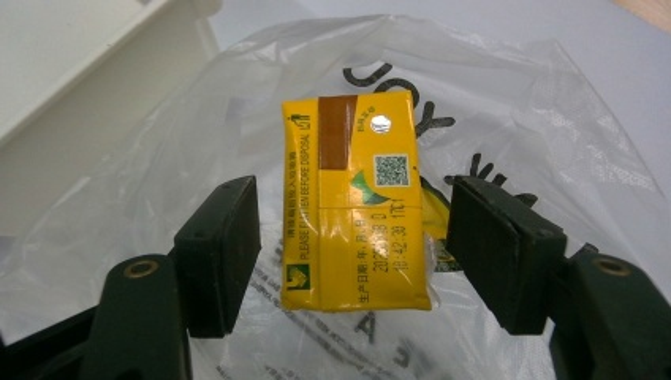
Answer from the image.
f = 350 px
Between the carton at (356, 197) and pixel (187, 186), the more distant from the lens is pixel (187, 186).
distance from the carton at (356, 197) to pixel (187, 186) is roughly 5 in
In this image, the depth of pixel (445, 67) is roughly 8 in.
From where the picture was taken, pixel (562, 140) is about 6 in away.
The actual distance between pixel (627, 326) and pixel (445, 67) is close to 7 in.
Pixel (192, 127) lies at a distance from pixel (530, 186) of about 7 in.
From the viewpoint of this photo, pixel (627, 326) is 2 in away.
